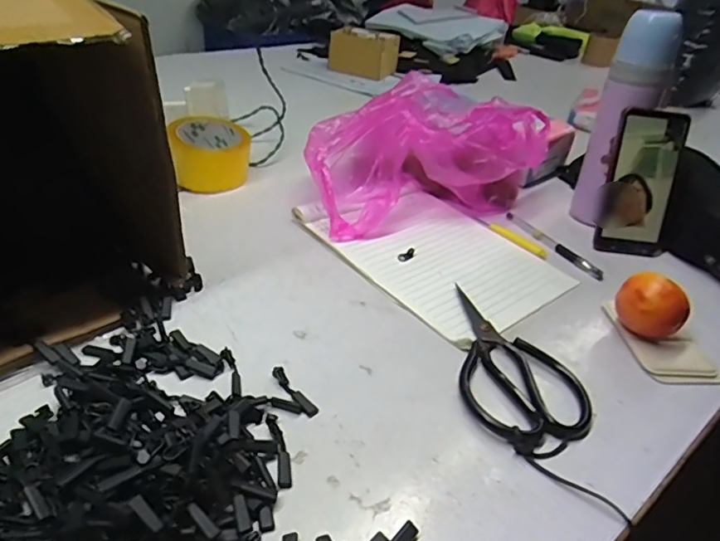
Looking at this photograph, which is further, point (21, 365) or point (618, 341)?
point (618, 341)

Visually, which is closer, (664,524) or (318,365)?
(318,365)

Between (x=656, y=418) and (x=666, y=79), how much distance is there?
1.256 feet

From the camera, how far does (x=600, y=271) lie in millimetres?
579

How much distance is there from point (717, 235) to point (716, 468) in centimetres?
161.3

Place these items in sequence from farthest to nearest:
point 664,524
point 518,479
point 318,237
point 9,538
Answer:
point 664,524 > point 318,237 > point 518,479 > point 9,538

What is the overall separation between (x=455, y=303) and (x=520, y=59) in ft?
3.933

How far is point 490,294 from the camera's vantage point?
20.43 inches

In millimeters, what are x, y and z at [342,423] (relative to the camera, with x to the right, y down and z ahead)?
(-13, 113, 385)

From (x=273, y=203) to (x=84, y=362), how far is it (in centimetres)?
31.7

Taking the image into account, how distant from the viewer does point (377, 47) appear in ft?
3.712

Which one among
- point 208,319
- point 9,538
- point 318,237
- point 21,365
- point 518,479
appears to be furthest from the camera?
point 318,237

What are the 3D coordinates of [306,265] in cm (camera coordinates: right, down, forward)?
(-5.7, -0.6, 55.7)

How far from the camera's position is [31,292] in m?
0.450

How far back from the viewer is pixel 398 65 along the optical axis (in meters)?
1.248

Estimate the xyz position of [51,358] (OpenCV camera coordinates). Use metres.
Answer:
(-0.234, 0.067, 0.396)

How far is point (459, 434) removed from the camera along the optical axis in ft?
1.264

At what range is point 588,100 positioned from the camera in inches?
38.27

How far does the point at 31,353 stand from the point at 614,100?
63.6 cm

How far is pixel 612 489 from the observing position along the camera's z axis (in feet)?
1.166

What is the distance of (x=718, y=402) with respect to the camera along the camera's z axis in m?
0.435

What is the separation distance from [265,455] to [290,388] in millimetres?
66

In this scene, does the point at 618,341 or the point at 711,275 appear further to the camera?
the point at 711,275
